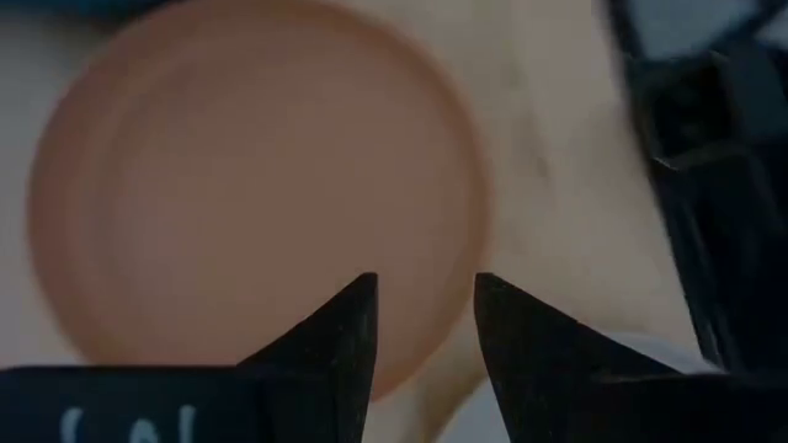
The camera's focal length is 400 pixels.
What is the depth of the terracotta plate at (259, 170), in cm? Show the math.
Actual span ≈ 17.9 cm
Edge pixels: (38, 161), (485, 217)
Span in the image = √((485 − 38)² + (217 − 161)²) = 450 px
Depth = focal length × actual span ÷ span in the image = 400 × 17.9 ÷ 450 = 15.9 cm
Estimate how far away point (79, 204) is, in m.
0.154
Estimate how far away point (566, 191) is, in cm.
18.6
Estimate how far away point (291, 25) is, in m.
0.174
